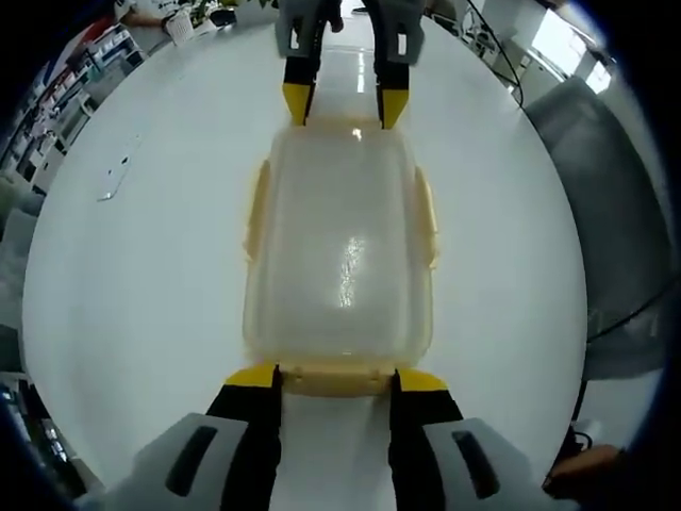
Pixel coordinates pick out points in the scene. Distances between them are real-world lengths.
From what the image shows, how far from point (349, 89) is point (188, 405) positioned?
0.313m

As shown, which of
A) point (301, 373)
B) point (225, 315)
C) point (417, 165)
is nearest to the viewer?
point (301, 373)

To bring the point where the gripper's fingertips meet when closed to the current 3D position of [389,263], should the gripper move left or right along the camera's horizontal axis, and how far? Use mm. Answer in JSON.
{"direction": "right", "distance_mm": 35}

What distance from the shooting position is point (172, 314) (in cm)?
12.4

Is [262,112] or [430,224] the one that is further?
[262,112]

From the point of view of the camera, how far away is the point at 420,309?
0.420 ft

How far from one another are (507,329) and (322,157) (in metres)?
0.188

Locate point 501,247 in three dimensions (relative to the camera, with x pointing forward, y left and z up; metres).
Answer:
(0.141, -0.129, 0.013)

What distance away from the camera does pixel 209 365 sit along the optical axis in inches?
4.60

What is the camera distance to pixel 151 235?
0.139m

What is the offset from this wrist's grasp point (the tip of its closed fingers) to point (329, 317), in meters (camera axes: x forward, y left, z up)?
(0.001, 0.001, 0.020)

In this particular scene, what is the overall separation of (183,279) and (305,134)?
0.145 meters

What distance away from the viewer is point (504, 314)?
127 millimetres

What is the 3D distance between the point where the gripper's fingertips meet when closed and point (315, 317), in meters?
0.022

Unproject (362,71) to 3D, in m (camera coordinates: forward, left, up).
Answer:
(0.199, -0.032, 0.234)

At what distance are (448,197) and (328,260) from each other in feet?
0.338

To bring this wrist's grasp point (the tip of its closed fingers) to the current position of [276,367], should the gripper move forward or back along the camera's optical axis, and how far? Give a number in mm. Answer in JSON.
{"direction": "back", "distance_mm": 25}

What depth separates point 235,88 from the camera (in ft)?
0.624

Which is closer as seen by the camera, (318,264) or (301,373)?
(301,373)

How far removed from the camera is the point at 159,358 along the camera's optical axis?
115mm

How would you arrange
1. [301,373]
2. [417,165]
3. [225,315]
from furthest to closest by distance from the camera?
1. [417,165]
2. [225,315]
3. [301,373]

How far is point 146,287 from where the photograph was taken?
0.128m

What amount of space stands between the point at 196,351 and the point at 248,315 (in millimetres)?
48

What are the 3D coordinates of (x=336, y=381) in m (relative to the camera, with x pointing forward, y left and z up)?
(0.102, 0.000, -0.059)

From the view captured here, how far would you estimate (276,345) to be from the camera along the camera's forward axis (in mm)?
120

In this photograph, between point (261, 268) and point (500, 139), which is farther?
point (500, 139)

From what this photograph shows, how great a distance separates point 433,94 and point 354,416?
0.319 meters
